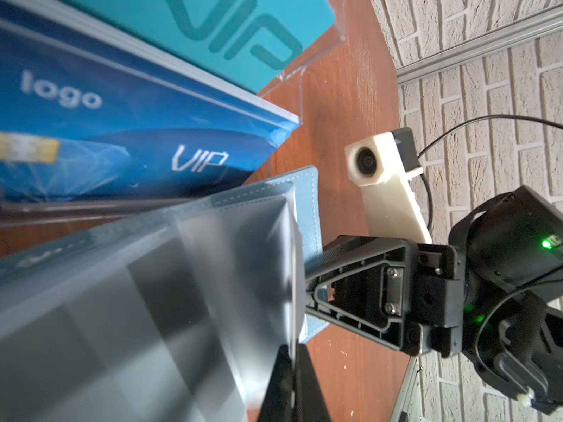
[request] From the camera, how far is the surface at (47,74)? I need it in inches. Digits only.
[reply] 2.0
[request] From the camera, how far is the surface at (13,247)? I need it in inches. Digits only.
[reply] 2.8
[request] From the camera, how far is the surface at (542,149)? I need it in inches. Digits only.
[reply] 19.9
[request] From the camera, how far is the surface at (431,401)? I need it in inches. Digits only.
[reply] 24.3
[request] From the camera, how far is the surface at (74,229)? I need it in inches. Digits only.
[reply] 3.2
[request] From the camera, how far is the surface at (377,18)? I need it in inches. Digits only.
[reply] 19.3
